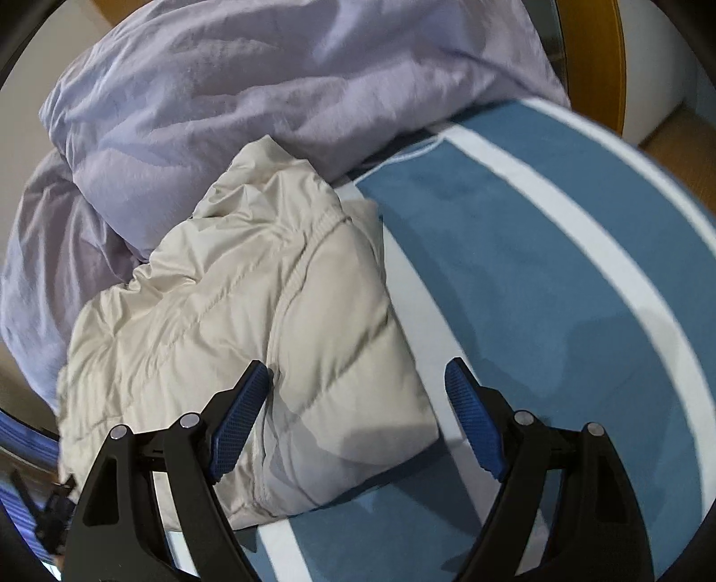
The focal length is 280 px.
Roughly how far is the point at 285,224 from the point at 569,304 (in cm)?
17.3

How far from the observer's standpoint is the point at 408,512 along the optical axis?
99 millimetres

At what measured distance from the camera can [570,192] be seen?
146mm

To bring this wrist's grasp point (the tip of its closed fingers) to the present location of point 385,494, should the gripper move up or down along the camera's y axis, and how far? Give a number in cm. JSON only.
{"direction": "down", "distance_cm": 6.3}

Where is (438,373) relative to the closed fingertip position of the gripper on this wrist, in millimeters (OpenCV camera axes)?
(40, 5, 2)

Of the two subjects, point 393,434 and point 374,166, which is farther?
point 374,166

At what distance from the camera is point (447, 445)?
11.1cm

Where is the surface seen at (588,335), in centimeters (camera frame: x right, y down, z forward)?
(11.9, 2.3, 10.3)

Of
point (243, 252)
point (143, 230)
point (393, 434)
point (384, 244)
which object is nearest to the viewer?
point (393, 434)

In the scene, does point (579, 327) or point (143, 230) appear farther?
point (143, 230)

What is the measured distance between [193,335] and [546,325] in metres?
0.200

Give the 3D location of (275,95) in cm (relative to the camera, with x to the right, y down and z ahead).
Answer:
(-7.1, -16.8, 18.6)

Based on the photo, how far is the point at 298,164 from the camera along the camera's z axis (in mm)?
188

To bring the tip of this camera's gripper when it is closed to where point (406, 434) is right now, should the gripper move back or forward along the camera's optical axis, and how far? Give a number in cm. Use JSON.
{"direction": "back", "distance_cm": 3.1}

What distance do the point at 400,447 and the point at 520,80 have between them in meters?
0.369

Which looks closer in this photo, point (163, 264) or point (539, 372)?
point (539, 372)

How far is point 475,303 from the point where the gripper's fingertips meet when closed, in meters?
0.071

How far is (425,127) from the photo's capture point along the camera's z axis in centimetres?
25.2

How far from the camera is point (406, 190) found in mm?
211

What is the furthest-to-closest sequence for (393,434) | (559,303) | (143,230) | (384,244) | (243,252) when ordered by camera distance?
(143,230)
(384,244)
(243,252)
(559,303)
(393,434)

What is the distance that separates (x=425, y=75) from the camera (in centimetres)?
19.8

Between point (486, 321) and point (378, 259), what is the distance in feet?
0.261

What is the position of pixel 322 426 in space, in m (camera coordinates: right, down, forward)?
(-0.014, 0.055, 0.102)

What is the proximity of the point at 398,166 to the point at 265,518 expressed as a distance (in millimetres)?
283

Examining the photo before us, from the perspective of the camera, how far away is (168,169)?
0.188 metres

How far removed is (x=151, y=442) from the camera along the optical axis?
5.8 cm

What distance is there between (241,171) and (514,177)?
207 millimetres
